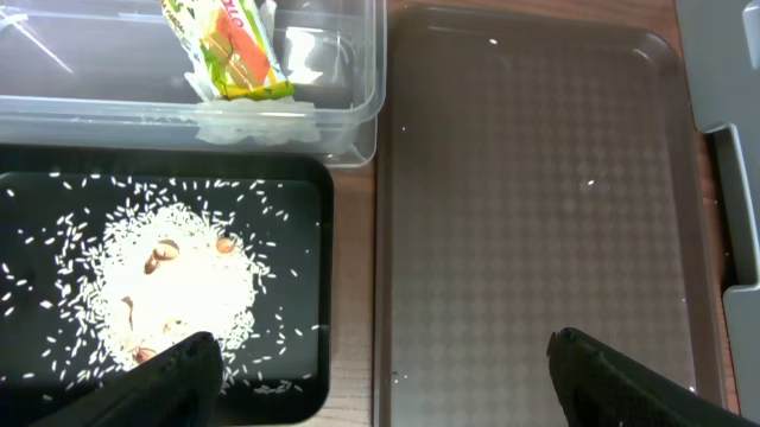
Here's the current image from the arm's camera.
> How far forward until the jaws are level with the snack wrapper? I need it in centimeters. Use a full sentence.
The gripper's remaining advance to be level with the snack wrapper is 20.8 cm.
> which way in the cam pic up or down so the jaws face the snack wrapper
Use a full sentence.
Going by the hand-eye camera, the hand must shift toward the snack wrapper up.
> Lateral offset, tool tip to the black tray near [43, 201]? I need it in centimeters. Use a full sentence.
The side offset from the fingertips to the black tray near [43, 201] works out to 26.1 cm to the left.
> Looking at this photo, what's the depth of the black tray near [43, 201]? I need it in centimeters. Use a full sentence.
The black tray near [43, 201] appears at a camera distance of 29.3 cm.
